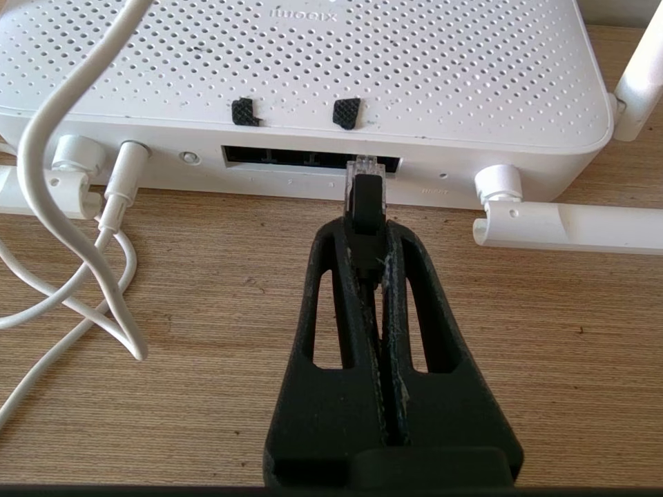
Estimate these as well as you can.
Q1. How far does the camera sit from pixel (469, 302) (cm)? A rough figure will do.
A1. It's roughly 16 centimetres from the lens.

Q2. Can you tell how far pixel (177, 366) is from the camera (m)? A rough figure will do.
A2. Roughly 0.14 metres.

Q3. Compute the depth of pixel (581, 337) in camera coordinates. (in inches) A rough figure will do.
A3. Pixel (581, 337) sits about 6 inches away.

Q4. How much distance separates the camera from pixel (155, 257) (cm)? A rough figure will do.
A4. 16 centimetres.

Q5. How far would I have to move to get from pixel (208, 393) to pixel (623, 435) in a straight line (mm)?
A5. Roughly 130 millimetres in a straight line.

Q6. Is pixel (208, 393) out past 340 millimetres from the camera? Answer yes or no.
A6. No.

